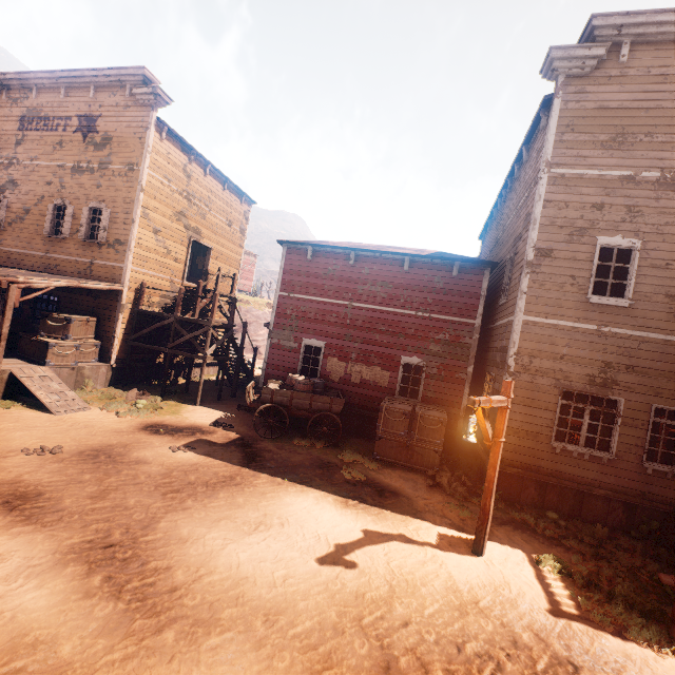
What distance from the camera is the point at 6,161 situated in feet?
51.1

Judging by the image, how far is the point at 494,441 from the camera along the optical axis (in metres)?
6.45

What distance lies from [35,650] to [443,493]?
8221 millimetres

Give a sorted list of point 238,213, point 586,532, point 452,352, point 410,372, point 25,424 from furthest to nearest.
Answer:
point 238,213, point 410,372, point 452,352, point 25,424, point 586,532

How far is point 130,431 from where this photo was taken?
9.59 m

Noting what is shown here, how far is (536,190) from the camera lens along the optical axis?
9.27 m

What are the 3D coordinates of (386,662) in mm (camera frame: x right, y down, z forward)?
(577, 3828, 3971)

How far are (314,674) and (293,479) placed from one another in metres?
4.76

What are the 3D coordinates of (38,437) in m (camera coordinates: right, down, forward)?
(-7.32, 2.44, 8.26)

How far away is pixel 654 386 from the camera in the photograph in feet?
27.2

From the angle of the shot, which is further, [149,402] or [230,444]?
[149,402]

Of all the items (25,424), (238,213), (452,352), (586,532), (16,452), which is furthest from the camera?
(238,213)

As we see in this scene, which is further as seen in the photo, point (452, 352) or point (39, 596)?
point (452, 352)

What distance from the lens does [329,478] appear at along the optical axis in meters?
8.80

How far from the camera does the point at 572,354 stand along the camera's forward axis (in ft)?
28.7

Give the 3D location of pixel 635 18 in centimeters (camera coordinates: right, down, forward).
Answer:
(745, -798, 844)

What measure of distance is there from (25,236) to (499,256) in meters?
20.5

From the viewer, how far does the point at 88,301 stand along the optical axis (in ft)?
46.1

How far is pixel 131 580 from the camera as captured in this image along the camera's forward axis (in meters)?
4.51

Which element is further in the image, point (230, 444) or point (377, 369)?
point (377, 369)

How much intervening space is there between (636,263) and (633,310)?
3.90 ft

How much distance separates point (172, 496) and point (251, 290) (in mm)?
51084

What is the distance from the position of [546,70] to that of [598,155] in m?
2.87
